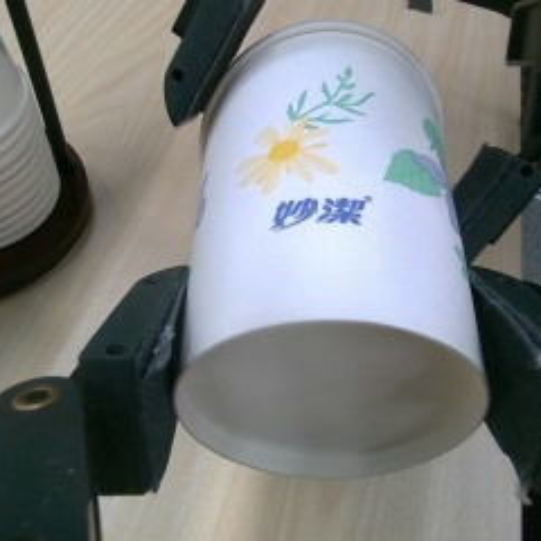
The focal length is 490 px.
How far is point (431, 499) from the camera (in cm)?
18.4
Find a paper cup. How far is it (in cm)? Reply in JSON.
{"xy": [332, 388], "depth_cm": 7.5}
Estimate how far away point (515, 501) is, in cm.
18.7
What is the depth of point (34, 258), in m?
0.20
